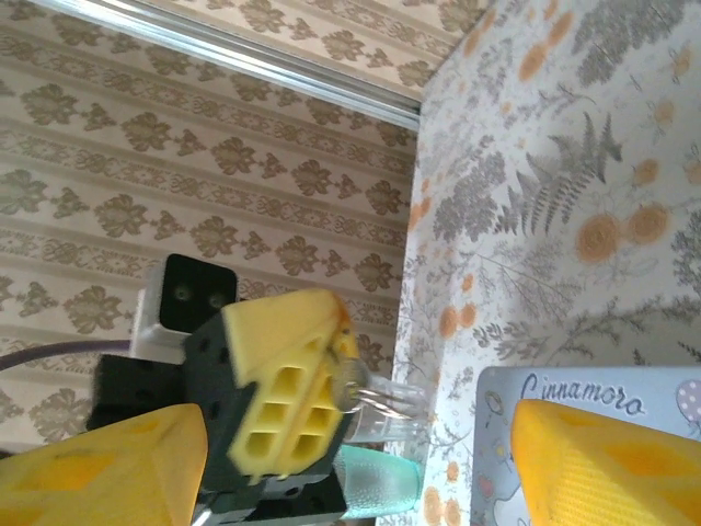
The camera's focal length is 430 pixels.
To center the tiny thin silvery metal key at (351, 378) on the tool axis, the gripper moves 0.1 in to the left and 1.0 in down.
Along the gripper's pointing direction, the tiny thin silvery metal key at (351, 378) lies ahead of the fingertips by 1.7 in.
